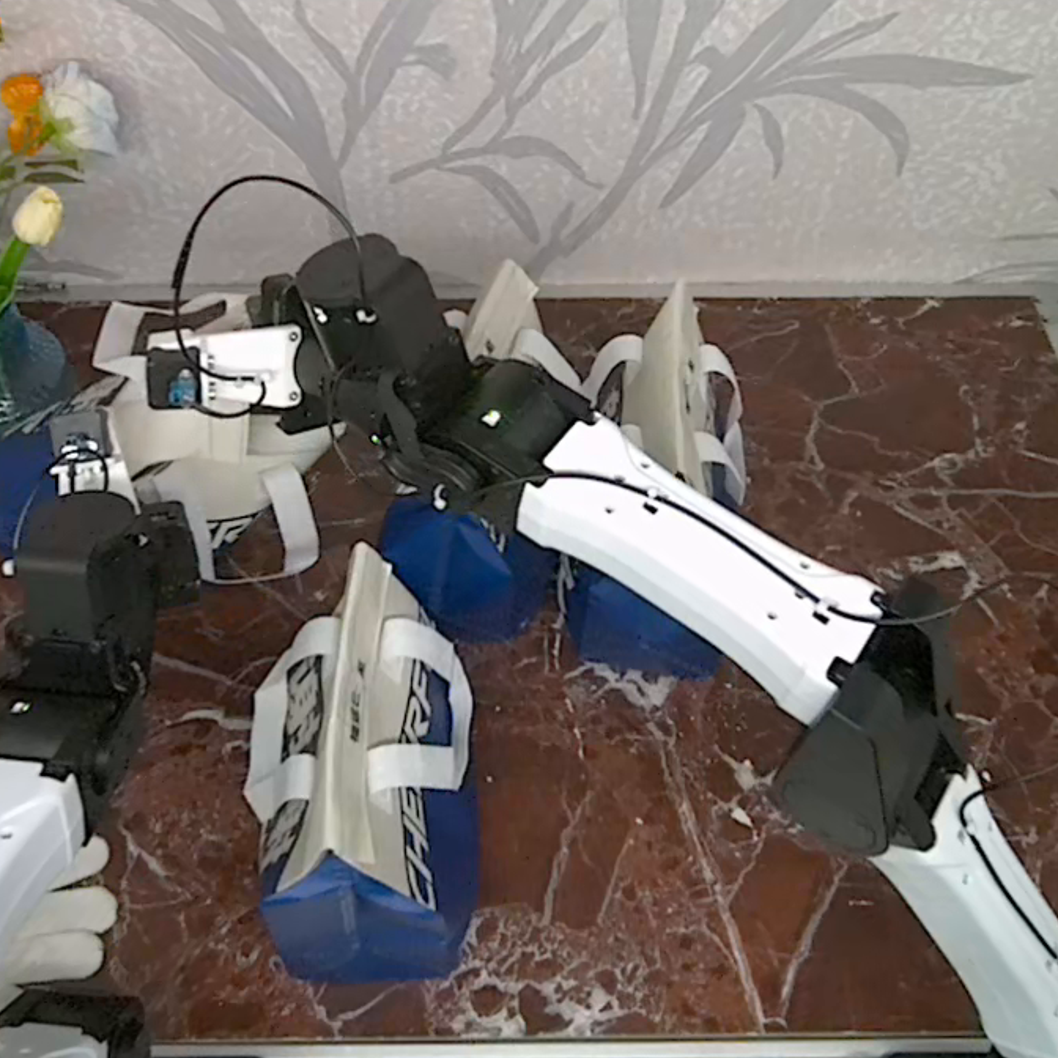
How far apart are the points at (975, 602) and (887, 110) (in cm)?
46.6
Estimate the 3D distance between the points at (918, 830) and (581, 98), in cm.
72.9
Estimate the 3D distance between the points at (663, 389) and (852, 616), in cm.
28.7
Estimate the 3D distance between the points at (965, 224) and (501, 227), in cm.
48.7
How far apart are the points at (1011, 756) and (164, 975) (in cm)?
65.8
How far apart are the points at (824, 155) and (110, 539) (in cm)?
81.8
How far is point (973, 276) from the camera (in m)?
1.272
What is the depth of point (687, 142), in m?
1.138
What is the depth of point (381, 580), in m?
0.746
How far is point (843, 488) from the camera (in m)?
1.076
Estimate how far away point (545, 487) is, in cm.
58.5
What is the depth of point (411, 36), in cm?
104.6
